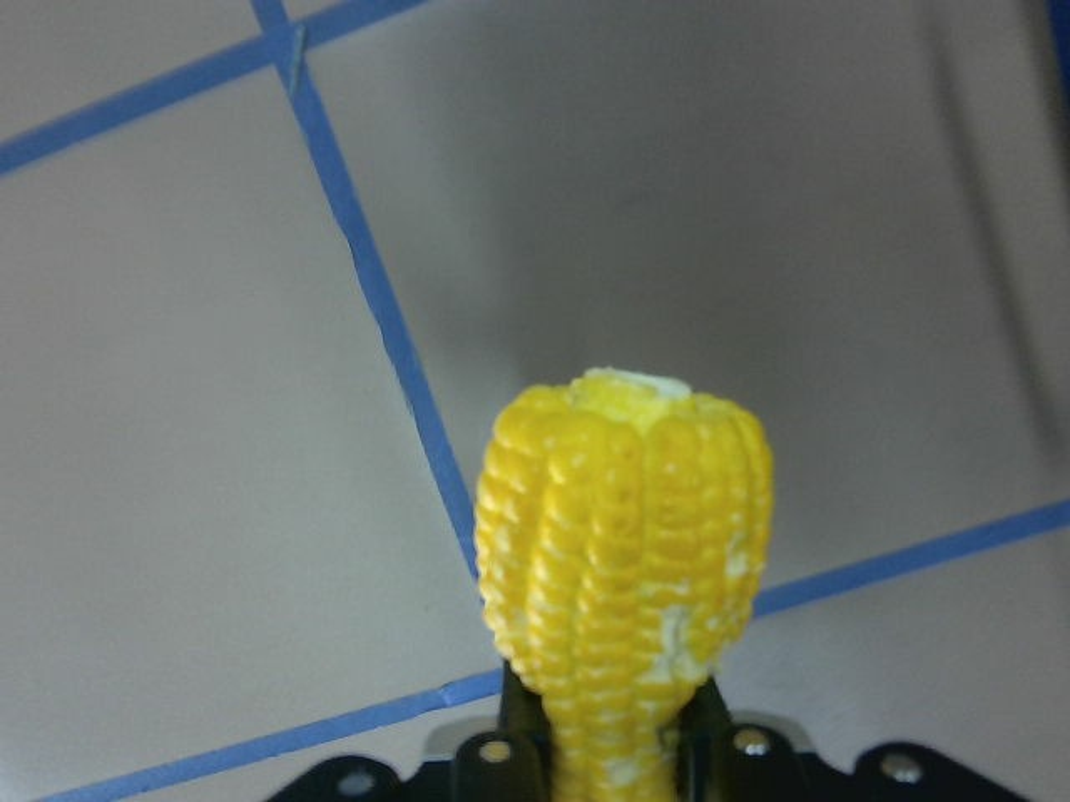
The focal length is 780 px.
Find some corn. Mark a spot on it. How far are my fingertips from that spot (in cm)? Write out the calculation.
Where the fingertips would meet: at (599, 682), depth: about 16.0 cm
Corn: at (626, 493), depth: about 12.9 cm
Ahead = object depth - fingertip depth = 12.9 - 16.0 = -3.1 cm
Right of the fingertips: about 0.2 cm
Down from the fingertips: about -4.3 cm
Straight-line distance = sqrt(ahead^2 + right^2 + down^2) = sqrt((-3.1)^2 + 0.2^2 + (-4.3)^2) = 5.3 cm
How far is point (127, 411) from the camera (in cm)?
23.9
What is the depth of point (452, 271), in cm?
22.2
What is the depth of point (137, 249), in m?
0.227
